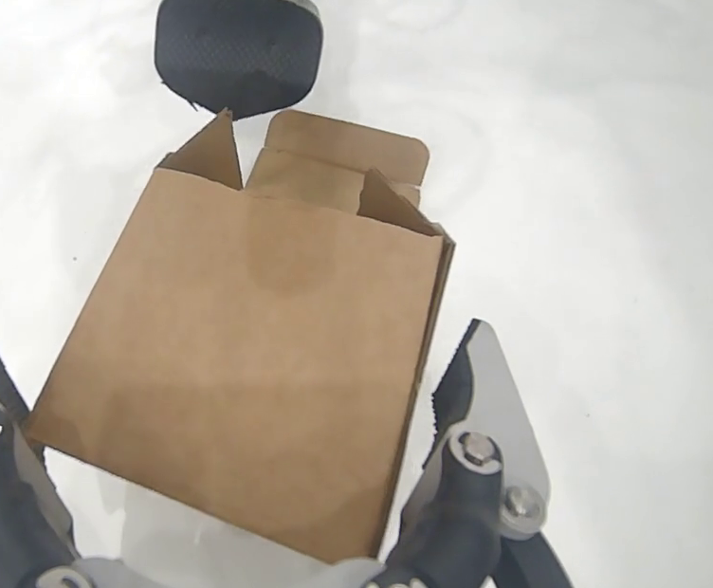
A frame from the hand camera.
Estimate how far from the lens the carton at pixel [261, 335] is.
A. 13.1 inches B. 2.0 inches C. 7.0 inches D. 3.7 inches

D. 3.7 inches

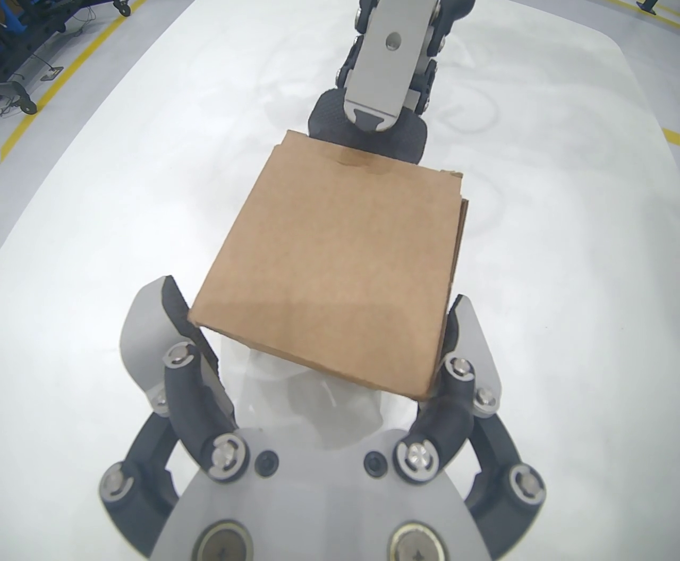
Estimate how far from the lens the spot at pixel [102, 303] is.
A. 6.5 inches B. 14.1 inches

A. 6.5 inches

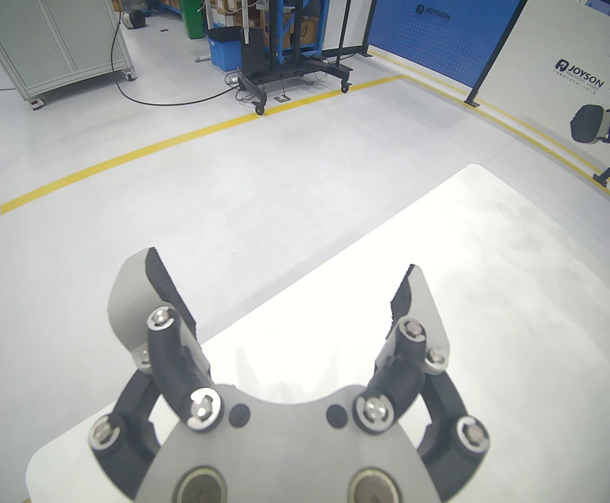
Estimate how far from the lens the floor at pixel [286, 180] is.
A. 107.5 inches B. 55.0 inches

B. 55.0 inches

